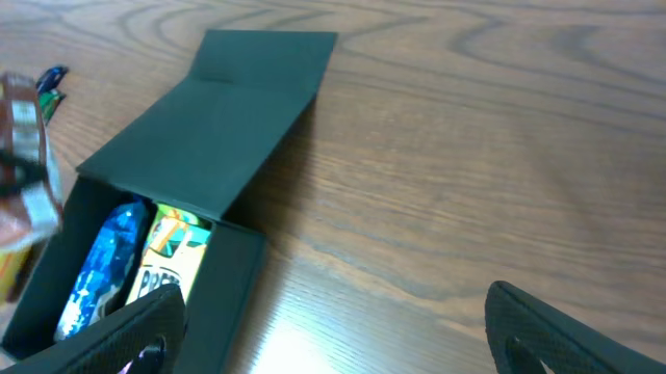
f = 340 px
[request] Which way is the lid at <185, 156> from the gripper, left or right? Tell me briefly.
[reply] To grasp the lid at <185, 156>, the jaws have to slide left.
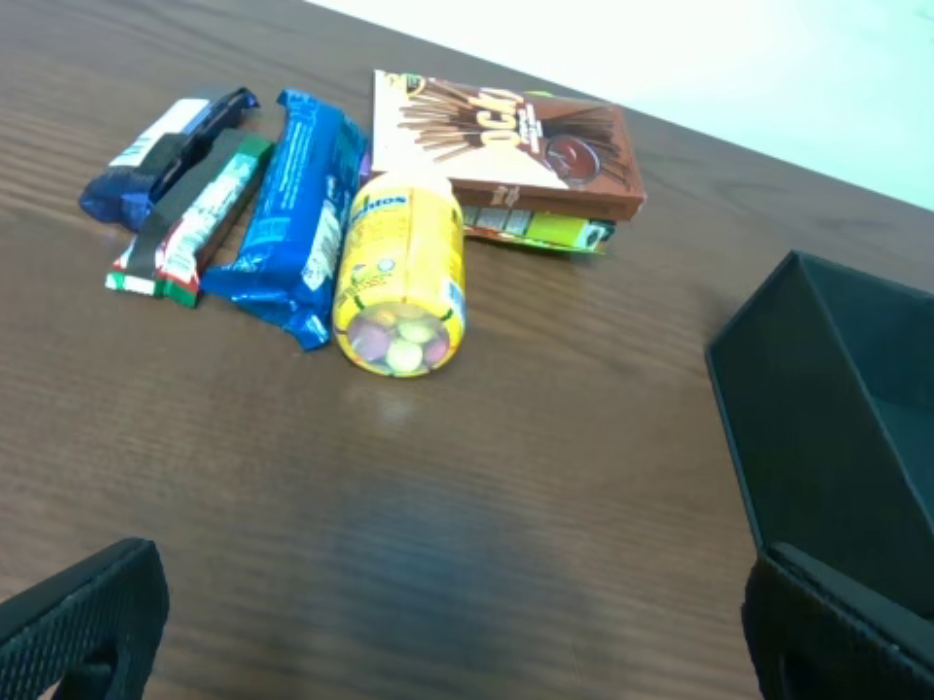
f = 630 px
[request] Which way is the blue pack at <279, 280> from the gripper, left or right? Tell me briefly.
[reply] To grasp the blue pack at <279, 280>, the jaws have to slide left.
